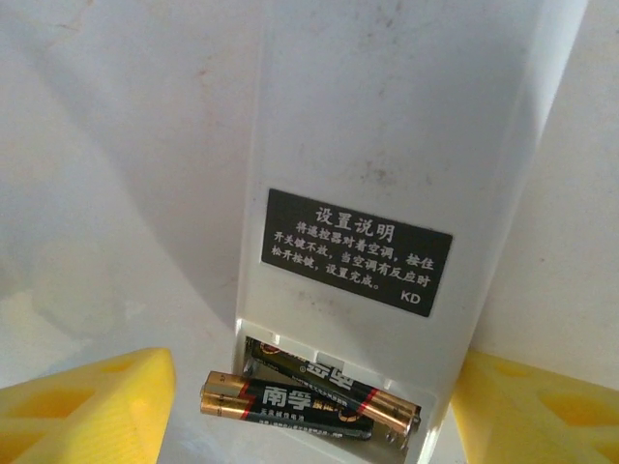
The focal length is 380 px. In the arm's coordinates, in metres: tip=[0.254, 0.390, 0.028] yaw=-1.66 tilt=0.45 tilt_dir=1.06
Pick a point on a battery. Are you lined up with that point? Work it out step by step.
Battery: pixel (366, 400)
Where the gripper would land: (313, 367)
Error right in the image ~ 0.016 m
Error up in the image ~ 0.000 m
Image right, in the arm's axes = (cos(yaw), sin(yaw)) = (cos(-1.66), sin(-1.66)) = (-0.089, -0.996)
Image up, in the arm's axes = (-sin(yaw), cos(yaw)) = (0.996, -0.089)
Move = error right * image right + error up * image up = 0.016 * (-0.089, -0.996) + 0.000 * (0.996, -0.089) = (-0.001, -0.016) m
New position = tip + move = (0.254, 0.390) + (-0.001, -0.016) = (0.253, 0.374) m
Distance to move = sqrt((-0.001)**2 + (-0.016)**2) = 0.016 m
Lined up (within 0.02 m)? 0.016 < 0.02, so yes
